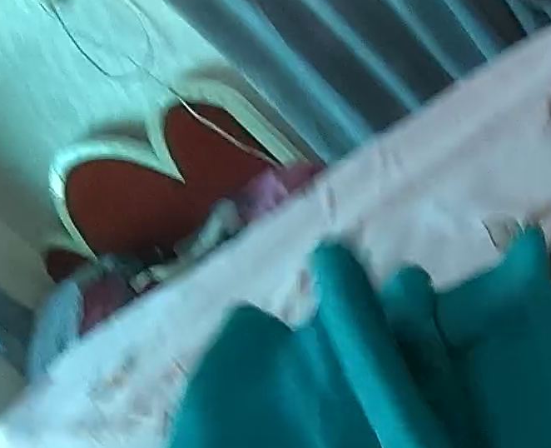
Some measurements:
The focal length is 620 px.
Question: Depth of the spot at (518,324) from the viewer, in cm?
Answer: 23.7 cm.

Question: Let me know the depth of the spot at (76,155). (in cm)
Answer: 220.2 cm.

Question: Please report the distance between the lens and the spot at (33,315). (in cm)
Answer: 253.2 cm.

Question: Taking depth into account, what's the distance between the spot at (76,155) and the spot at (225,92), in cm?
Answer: 68.4 cm.

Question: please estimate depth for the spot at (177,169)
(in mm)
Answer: 2062 mm.

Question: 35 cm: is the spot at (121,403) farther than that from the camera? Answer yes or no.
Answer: Yes.

